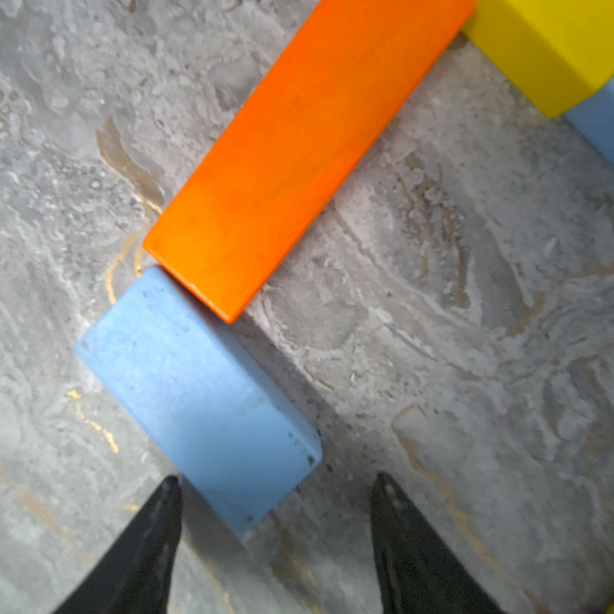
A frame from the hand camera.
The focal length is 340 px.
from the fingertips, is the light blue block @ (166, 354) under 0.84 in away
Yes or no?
no
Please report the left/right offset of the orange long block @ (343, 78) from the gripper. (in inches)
right: 0.5
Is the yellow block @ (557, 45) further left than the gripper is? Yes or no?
no
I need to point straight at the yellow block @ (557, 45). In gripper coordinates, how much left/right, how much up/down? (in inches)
right: 2.4; up: 4.0
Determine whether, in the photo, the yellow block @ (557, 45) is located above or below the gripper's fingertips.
above
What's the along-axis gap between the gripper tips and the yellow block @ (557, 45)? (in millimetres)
30
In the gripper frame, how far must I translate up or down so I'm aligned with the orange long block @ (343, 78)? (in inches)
up: 3.8
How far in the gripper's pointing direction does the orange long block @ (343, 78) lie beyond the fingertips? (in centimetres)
2.9
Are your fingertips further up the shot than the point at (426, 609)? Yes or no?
yes
